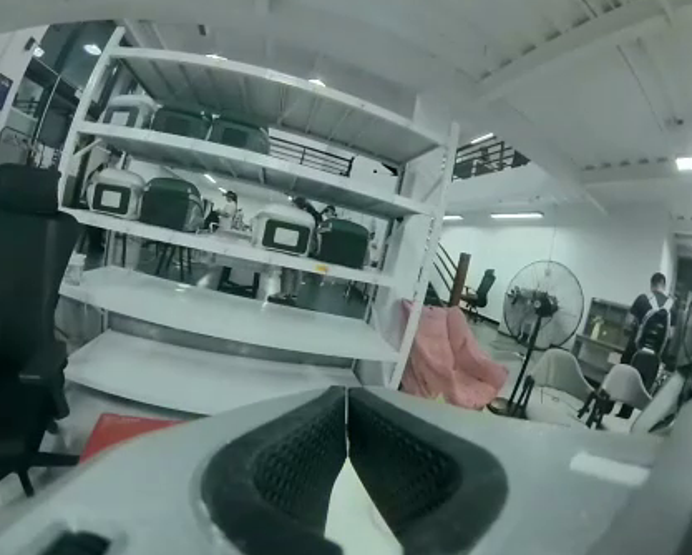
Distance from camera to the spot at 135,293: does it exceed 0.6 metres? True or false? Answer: True
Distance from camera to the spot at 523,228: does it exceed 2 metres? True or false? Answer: True
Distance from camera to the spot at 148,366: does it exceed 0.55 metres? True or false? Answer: True
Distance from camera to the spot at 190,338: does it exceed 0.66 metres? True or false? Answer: True
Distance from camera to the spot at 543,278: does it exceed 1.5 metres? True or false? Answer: True
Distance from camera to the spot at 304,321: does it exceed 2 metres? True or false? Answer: False
